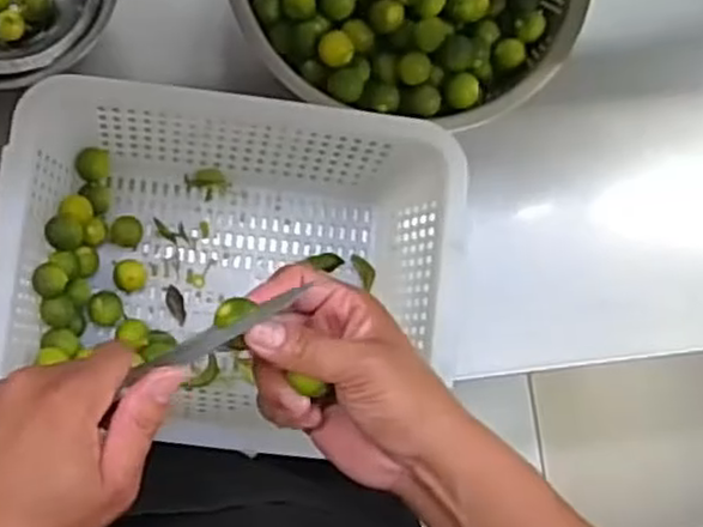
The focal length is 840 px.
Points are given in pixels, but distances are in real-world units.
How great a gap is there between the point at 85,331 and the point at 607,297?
0.48m

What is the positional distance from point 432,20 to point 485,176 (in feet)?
0.82

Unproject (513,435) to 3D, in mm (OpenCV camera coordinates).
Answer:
(297, 327, 1636)

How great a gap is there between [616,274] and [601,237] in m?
0.04

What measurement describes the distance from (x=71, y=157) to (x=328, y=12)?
221 millimetres

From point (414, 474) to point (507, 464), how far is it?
0.153 ft

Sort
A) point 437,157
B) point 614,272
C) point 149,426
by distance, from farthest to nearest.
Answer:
point 614,272, point 437,157, point 149,426

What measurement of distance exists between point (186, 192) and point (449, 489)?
327 millimetres

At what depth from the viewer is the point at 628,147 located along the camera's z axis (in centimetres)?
80.9

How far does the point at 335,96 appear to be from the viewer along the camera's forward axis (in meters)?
0.62

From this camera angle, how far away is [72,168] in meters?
0.62

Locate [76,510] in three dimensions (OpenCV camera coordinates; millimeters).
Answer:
(-130, 117, 376)

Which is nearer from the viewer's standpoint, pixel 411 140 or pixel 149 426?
pixel 149 426

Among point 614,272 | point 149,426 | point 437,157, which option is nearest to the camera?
point 149,426

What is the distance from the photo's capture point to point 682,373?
1678mm

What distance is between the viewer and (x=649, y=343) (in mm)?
803

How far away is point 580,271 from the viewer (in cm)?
82.6

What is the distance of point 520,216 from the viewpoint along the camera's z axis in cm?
83.6

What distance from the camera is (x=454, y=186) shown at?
60.6 cm

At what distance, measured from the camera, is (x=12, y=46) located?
63.0 centimetres

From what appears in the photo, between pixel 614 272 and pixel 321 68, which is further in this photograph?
pixel 614 272

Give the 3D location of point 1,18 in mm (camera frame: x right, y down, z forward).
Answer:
(-268, -188, 616)
